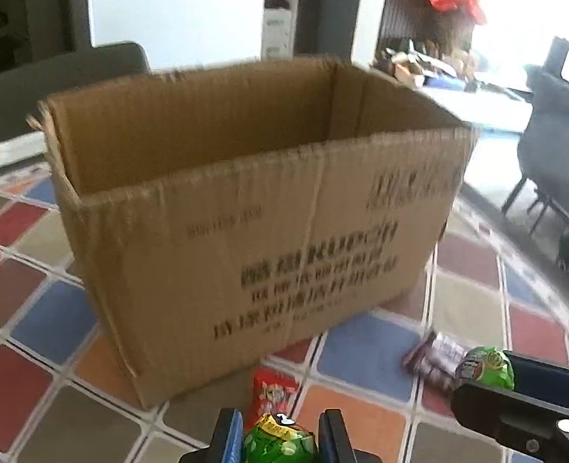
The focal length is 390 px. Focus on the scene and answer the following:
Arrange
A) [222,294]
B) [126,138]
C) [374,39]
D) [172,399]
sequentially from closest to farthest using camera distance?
[222,294] → [172,399] → [126,138] → [374,39]

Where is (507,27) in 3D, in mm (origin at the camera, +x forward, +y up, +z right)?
(2507, 1759, 1747)

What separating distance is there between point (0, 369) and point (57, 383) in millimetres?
55

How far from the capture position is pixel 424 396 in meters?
0.237

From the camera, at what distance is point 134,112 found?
0.245m

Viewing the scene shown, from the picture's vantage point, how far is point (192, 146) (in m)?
0.286

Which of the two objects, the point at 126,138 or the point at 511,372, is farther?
the point at 126,138

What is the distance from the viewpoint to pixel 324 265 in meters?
0.214

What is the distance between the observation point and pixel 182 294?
0.166 meters

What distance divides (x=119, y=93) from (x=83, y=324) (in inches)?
6.53

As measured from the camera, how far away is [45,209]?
371 millimetres

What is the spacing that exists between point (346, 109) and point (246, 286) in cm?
20.1

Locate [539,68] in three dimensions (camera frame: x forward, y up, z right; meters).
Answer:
(2.840, 1.637, 2.273)

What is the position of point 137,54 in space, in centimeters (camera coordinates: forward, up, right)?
(60.7, 32.1, -24.7)

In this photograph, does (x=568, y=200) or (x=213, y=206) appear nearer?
(x=213, y=206)

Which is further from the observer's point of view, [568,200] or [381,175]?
[568,200]

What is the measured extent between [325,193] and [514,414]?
12.0 cm

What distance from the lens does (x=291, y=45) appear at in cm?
339.2

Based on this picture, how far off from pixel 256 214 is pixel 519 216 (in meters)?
2.175

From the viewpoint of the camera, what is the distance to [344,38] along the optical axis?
279.8 centimetres

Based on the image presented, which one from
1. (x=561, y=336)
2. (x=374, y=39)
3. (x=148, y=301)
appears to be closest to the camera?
(x=148, y=301)

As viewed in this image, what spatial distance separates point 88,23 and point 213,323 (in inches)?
50.35

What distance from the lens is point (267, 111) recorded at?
0.997 ft
